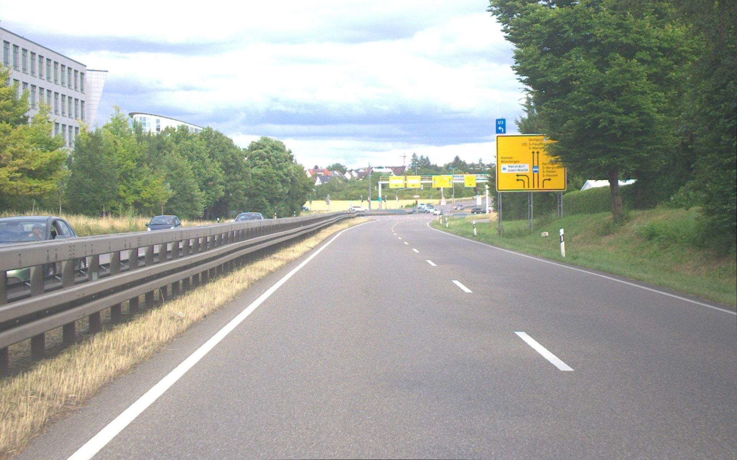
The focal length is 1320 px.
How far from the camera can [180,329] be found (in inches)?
622

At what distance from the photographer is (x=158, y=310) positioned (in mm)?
18330

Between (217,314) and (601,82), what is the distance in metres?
35.3

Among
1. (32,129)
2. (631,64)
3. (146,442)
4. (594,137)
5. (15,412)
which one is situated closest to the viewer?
(146,442)

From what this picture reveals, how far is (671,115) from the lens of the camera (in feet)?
166

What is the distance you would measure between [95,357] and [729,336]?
25.9ft

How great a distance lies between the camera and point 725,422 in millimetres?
9560

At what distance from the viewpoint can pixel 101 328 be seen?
50.4 ft

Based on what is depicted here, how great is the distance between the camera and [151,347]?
13359 millimetres

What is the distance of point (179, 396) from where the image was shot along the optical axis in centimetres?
1064

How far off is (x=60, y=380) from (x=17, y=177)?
2694 inches

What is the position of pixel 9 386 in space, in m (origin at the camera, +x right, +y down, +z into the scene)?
(-2.96, 1.33, 10.92)

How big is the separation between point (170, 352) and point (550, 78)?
42.1m

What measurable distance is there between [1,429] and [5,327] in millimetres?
1377

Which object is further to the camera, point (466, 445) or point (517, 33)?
point (517, 33)

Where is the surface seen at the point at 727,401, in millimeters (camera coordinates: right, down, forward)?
(2893, 1406, 10528)

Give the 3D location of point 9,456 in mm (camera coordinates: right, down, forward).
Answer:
(-2147, 1388, 7927)

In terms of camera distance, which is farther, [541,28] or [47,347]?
[541,28]

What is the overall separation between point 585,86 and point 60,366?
4413 cm

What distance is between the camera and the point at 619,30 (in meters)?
50.2

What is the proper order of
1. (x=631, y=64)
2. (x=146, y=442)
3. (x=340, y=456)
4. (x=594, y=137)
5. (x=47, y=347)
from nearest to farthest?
(x=340, y=456)
(x=146, y=442)
(x=47, y=347)
(x=631, y=64)
(x=594, y=137)

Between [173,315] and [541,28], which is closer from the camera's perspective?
[173,315]

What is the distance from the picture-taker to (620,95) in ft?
181
